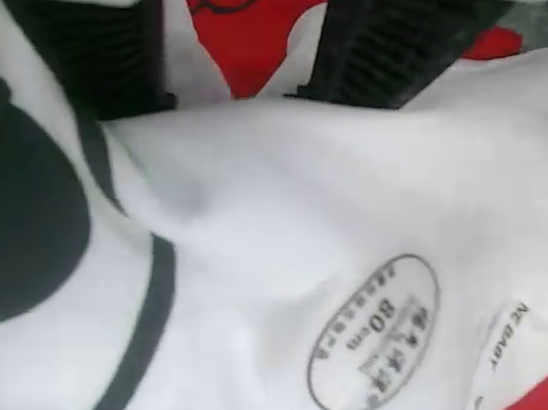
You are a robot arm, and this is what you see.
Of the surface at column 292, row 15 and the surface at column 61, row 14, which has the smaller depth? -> surface at column 61, row 14
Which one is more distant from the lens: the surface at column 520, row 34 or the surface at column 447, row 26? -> surface at column 520, row 34
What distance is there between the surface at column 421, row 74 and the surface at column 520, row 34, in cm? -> 11.5
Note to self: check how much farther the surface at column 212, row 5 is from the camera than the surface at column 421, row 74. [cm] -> 9.2
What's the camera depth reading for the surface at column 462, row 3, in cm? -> 8.1
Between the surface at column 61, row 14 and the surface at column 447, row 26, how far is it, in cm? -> 6.1
